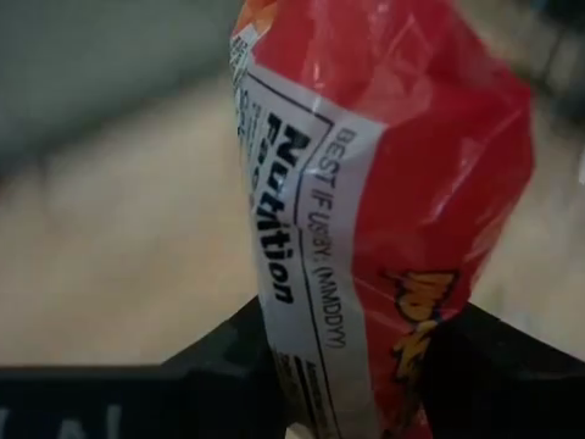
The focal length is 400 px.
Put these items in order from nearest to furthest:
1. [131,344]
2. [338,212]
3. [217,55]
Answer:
[338,212]
[131,344]
[217,55]

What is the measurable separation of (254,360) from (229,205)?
12.51 inches

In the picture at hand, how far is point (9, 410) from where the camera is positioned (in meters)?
0.036

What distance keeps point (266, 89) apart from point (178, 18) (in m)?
0.526

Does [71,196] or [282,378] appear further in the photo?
[71,196]

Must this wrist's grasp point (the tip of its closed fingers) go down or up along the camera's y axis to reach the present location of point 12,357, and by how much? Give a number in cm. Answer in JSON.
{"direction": "down", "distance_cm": 7.6}

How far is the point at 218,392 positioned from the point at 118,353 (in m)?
0.285

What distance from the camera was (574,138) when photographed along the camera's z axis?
19.34 inches

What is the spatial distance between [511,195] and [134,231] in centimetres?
33.5

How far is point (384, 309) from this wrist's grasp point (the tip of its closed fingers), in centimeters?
5.0

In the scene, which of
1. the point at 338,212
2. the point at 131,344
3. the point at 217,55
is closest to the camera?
the point at 338,212

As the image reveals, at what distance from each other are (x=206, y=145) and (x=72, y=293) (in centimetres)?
18.2

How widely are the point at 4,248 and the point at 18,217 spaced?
0.095 feet

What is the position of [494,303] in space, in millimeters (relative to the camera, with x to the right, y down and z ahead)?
(186, 77, 349)

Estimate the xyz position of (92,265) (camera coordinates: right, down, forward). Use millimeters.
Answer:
(-160, 37, 326)

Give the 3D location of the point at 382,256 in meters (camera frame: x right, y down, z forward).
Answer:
(0.013, 0.005, 0.054)

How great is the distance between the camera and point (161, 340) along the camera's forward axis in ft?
0.982

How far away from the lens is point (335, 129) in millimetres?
51

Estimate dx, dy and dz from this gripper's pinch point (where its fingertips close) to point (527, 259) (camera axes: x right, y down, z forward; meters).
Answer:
(0.219, 0.020, 0.272)

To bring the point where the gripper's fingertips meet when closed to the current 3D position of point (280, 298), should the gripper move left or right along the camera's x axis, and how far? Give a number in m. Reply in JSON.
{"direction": "left", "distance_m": 0.019}

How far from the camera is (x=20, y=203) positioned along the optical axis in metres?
0.349

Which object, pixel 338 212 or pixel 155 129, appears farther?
pixel 155 129

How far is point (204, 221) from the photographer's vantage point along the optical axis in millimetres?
360

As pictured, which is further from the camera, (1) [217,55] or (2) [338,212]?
(1) [217,55]

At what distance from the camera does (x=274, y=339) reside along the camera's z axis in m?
0.067

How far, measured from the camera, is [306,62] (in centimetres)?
5.2

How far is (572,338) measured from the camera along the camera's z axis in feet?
1.111
